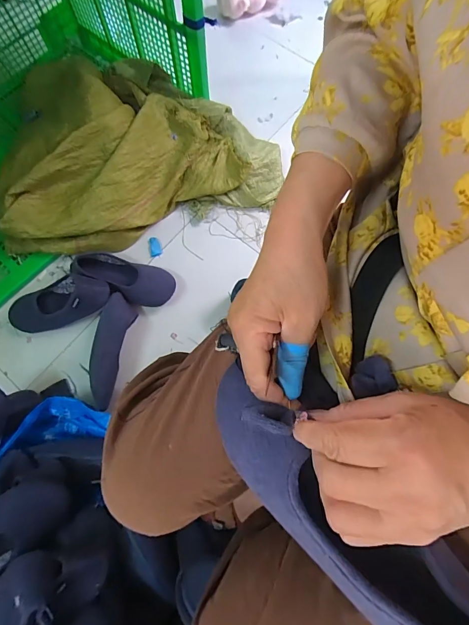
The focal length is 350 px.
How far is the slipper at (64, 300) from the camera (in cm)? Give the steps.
Edge pixels: (14, 328), (107, 284)
Real size across the view ≈ 23.5 cm
Size in the image = √((107 − 14)² + (328 − 284)²) = 103 px
Depth = focal length × real size ÷ size in the image = 350 × 23.5 ÷ 103 = 79.9 cm
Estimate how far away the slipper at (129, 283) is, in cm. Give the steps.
Edge pixels: (71, 265), (174, 293)
Real size across the view ≈ 25.2 cm
Size in the image = √((174 − 71)² + (293 − 265)²) = 107 px
Depth = focal length × real size ÷ size in the image = 350 × 25.2 ÷ 107 = 82.4 cm
